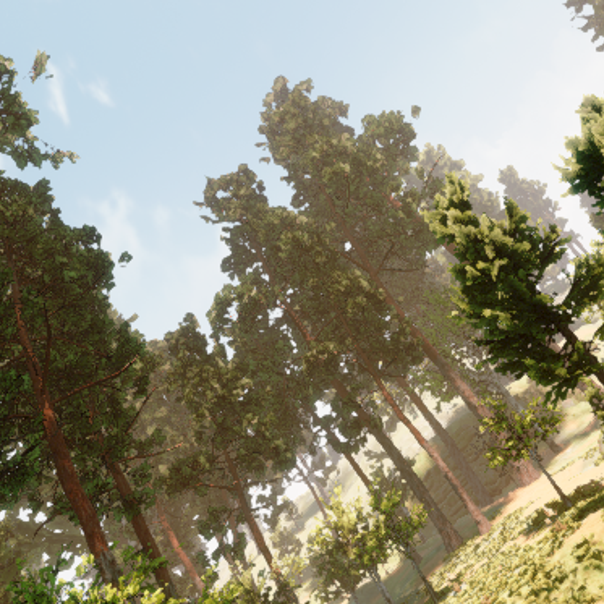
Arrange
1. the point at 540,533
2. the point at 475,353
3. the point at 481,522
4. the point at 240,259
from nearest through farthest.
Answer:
the point at 540,533
the point at 481,522
the point at 475,353
the point at 240,259

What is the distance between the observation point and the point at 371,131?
5230cm

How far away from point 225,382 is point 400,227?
22.7 meters

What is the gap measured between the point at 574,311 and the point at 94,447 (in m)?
22.8

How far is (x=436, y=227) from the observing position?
1813 cm

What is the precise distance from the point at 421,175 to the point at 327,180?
1170 cm

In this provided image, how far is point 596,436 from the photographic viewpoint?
1467 inches

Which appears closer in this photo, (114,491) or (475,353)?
(114,491)

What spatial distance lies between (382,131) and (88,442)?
39.5m

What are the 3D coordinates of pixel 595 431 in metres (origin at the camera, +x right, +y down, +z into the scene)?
(21.99, 9.38, 39.08)

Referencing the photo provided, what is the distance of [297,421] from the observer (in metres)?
45.9

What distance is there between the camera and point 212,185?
50.0 m

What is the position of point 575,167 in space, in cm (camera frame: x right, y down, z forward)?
(401, -198, 709)

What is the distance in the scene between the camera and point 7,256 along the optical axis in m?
29.1

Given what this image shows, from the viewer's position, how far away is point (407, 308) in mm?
60621

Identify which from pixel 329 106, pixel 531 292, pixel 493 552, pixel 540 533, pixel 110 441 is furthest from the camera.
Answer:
pixel 329 106

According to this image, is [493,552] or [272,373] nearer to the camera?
[493,552]

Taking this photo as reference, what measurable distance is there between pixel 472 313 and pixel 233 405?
22414 mm

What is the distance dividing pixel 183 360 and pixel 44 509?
34015 millimetres

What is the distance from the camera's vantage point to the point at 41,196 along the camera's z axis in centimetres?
3058

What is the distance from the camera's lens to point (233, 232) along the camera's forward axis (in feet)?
153

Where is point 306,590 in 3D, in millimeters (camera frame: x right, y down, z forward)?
(1048, 34927, 70900)

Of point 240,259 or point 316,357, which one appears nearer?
point 316,357
